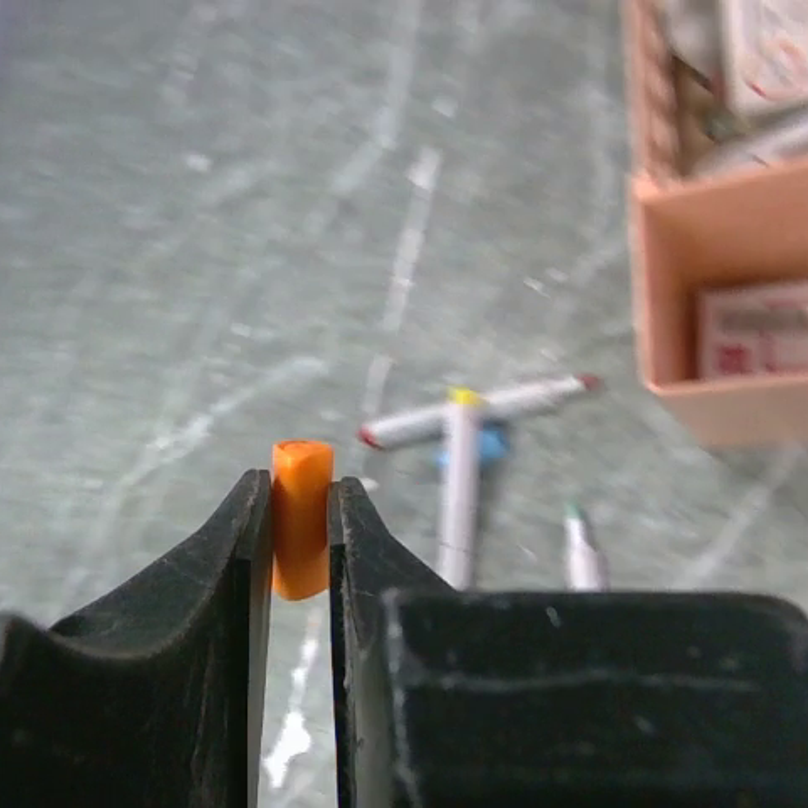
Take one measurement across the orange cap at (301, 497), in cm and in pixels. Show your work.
True span ~ 3.1 cm
Edge pixels: (298, 598), (303, 442)
Apparent span = sqrt((303 - 298)**2 + (598 - 442)**2) = 156 px
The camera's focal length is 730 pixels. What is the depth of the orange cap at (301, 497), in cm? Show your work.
Distance from the camera = focal length * true span / apparent span = 730 * 3.1 / 156 = 14.5 cm
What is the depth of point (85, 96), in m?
0.588
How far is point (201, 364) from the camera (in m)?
0.439
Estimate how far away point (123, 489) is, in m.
0.453
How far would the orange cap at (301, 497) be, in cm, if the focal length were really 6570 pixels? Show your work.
Distance from the camera = focal length * true span / apparent span = 6570 * 3.1 / 156 = 130.6 cm
